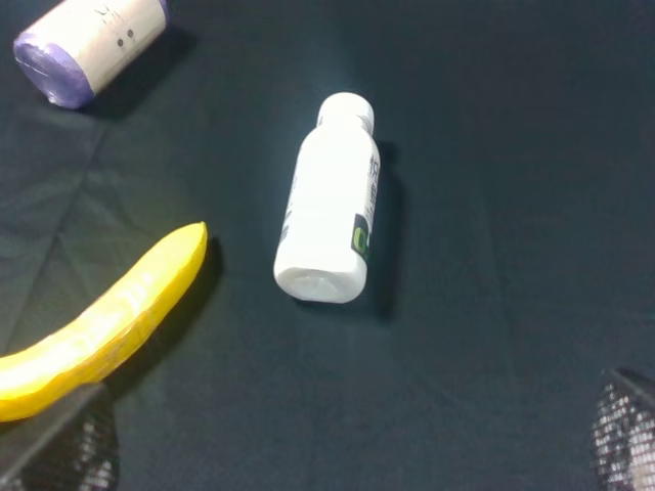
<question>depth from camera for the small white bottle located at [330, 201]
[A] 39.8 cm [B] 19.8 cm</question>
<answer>[A]</answer>
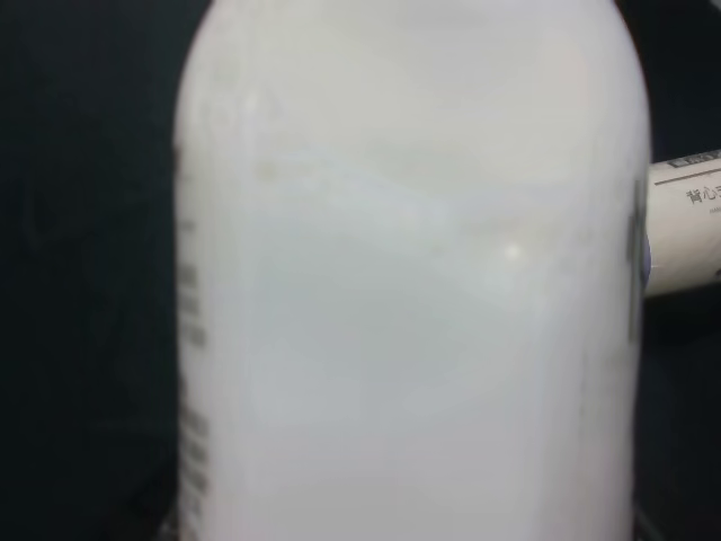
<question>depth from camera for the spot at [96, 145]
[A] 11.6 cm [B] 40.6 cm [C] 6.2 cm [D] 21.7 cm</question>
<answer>[B]</answer>
